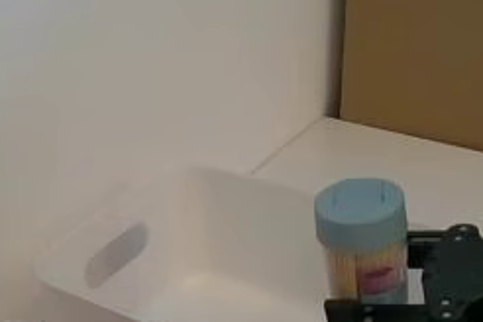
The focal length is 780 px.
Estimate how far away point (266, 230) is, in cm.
65.7
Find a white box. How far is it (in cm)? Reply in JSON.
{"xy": [195, 277], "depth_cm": 70.9}
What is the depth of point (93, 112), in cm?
63.6
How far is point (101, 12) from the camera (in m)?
0.61
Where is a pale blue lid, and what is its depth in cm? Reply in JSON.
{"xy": [362, 214], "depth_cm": 41.8}
